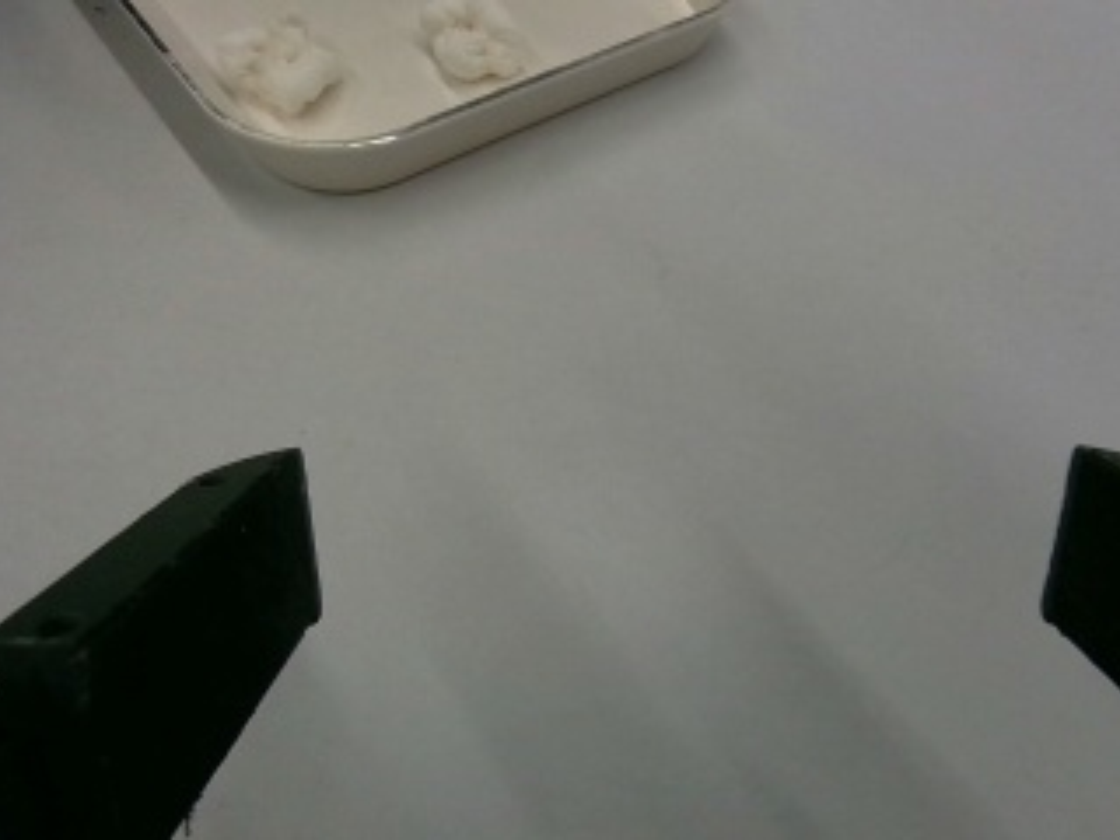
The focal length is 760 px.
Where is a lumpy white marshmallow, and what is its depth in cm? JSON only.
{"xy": [467, 47], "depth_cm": 18.9}
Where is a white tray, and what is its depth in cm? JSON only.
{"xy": [404, 131], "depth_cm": 15.9}
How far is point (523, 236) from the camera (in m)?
0.173
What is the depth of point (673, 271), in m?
0.172
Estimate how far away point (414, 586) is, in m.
0.127
